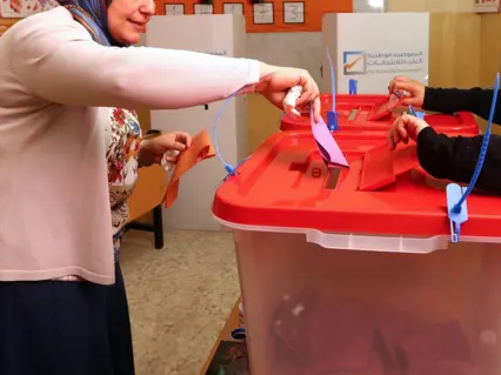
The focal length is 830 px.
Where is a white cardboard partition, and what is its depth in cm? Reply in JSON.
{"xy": [202, 115], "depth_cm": 398.0}
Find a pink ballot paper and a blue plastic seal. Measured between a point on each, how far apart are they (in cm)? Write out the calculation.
Pink ballot paper: pixel (327, 142), depth ≈ 126.6 cm
Blue plastic seal: pixel (456, 209), depth ≈ 107.2 cm
Gap across the image ≈ 18.9 cm
Depth gap = 126.6 - 107.2 = 19.4 cm
Total distance = √(gap across the image² + depth gap²) = √(18.9² + 19.4²) = 27.1 cm
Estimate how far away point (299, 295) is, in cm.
115.6
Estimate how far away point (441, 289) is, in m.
1.129
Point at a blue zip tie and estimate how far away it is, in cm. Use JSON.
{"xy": [463, 193], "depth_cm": 108.5}
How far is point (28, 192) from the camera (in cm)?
145.4
